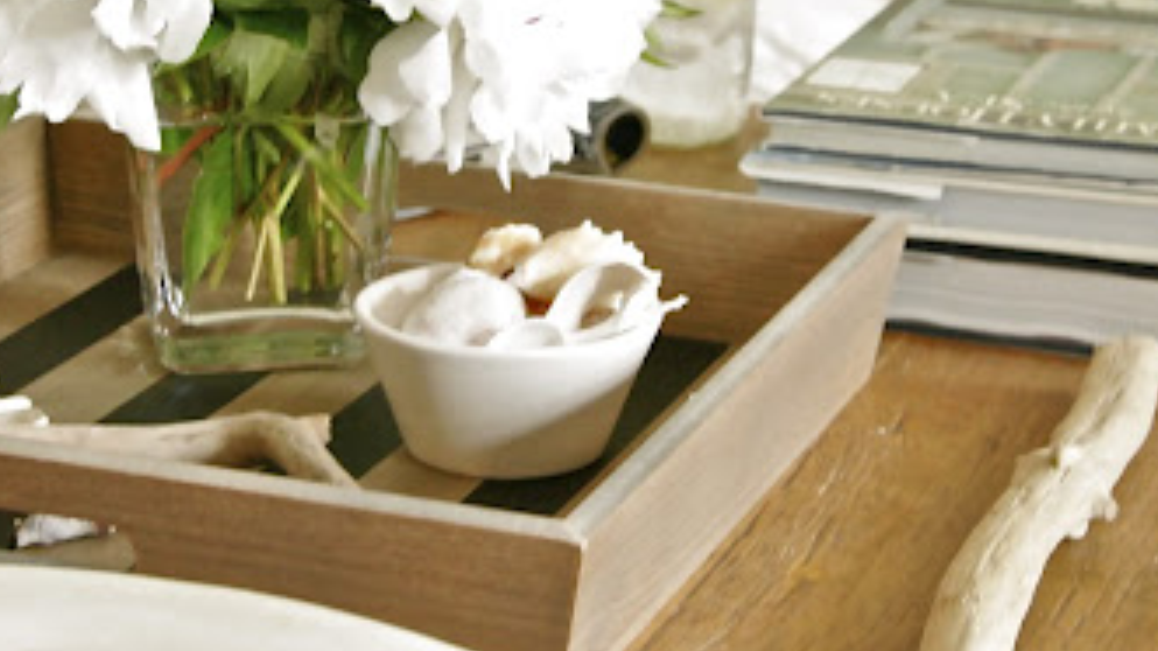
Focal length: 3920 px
<question>Can the hand, opened 0.3 meters, get around the glass vase?
Options: No | Yes</question>
<answer>Yes</answer>
<question>Is the glass vase farther from the camera than the glass jar, or is it the other way around?
Options: the glass jar | the glass vase</question>
<answer>the glass jar</answer>
<question>Range to the hardcover book at pixel (x=1068, y=201)?
Options: 1.72 meters | 1.20 meters</question>
<answer>1.72 meters</answer>
